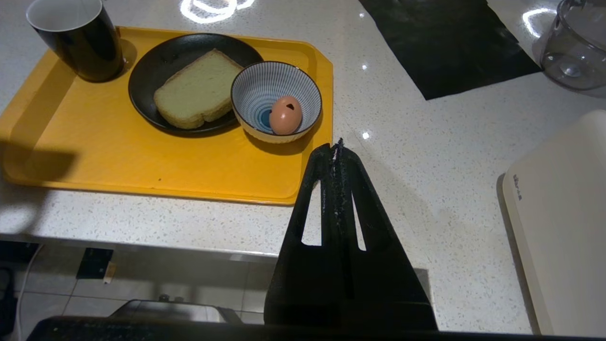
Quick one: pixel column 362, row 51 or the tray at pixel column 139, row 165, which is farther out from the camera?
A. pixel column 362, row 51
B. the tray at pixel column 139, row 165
A.

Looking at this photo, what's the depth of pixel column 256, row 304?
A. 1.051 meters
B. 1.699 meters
A.

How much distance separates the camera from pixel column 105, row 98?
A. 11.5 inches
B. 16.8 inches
B.

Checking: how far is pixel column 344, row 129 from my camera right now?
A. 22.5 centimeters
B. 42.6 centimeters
B.

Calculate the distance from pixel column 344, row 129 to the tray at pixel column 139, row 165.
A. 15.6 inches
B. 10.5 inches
B.

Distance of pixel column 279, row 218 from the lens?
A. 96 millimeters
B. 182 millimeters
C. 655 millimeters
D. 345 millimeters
D.

